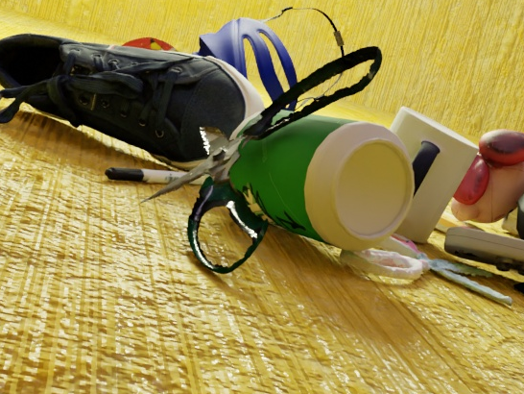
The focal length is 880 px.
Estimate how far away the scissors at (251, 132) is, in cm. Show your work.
Edges: (187, 228), (379, 67)
Real size parallel to the image plane ≈ 16.6 cm
Size in pixels = √((379 - 187)² + (228 - 67)²) = 251 px
Depth = focal length · real size / size in pixels = 880 · 16.6 / 251 = 58.2 cm
